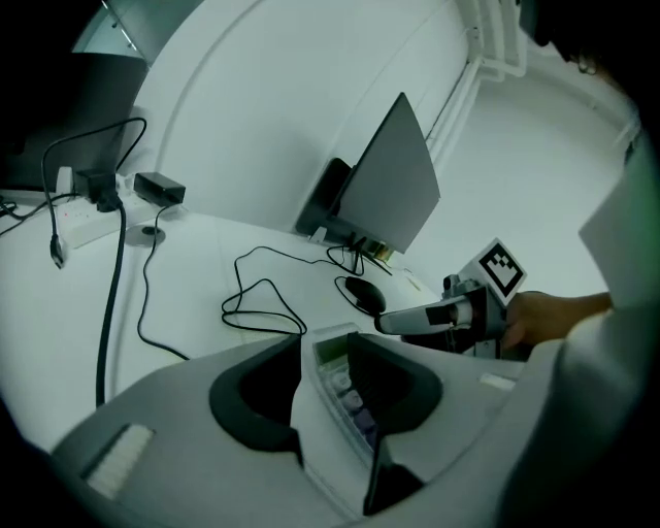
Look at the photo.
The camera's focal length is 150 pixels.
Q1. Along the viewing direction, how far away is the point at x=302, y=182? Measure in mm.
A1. 440 millimeters.

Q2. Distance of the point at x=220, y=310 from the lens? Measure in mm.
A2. 141 millimeters.

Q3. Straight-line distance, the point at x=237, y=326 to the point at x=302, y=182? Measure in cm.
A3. 43.6 centimeters.

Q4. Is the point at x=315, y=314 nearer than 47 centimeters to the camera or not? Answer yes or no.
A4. Yes.

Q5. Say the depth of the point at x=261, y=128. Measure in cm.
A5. 29.3 centimeters.

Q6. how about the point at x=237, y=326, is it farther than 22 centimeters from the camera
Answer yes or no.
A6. No.

